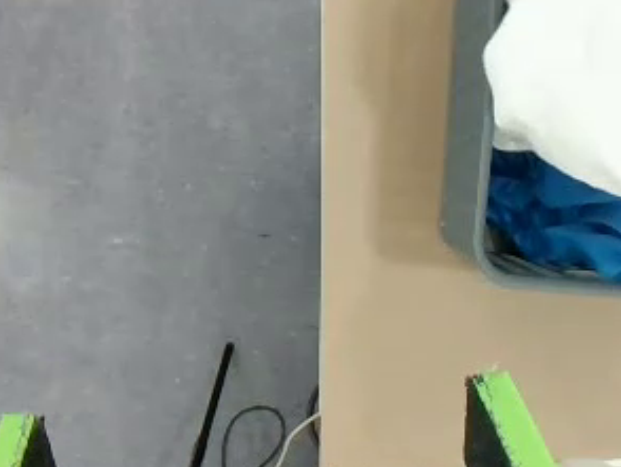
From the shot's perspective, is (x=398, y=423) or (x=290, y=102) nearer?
(x=398, y=423)

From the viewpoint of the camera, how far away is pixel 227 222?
1.368 metres

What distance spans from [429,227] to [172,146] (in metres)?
0.923

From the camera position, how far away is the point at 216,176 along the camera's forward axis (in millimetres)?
1365

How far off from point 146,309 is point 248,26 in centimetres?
54.9

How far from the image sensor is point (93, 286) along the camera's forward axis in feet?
4.473

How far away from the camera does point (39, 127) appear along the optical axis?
1347 mm

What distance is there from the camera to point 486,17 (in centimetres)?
39.4

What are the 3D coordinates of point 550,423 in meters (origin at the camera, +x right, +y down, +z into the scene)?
(0.172, 0.138, 0.522)

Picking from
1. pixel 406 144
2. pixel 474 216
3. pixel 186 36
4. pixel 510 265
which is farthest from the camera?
pixel 186 36

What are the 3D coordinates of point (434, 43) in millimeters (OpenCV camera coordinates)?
(85, -128, 504)

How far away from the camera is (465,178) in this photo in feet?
1.384

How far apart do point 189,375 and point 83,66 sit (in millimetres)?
602

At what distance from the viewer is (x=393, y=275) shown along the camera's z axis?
51.0cm

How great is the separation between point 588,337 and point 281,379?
0.920 m

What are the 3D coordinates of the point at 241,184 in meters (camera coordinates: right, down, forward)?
(-0.123, -0.087, 1.367)

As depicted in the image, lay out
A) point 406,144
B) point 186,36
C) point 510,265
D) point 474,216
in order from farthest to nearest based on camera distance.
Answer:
point 186,36
point 406,144
point 510,265
point 474,216

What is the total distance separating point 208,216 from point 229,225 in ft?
0.135

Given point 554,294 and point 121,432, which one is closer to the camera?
point 554,294

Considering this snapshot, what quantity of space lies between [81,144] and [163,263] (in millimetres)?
265

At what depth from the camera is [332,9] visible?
49.9 centimetres

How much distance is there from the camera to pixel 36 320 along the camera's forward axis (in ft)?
4.468
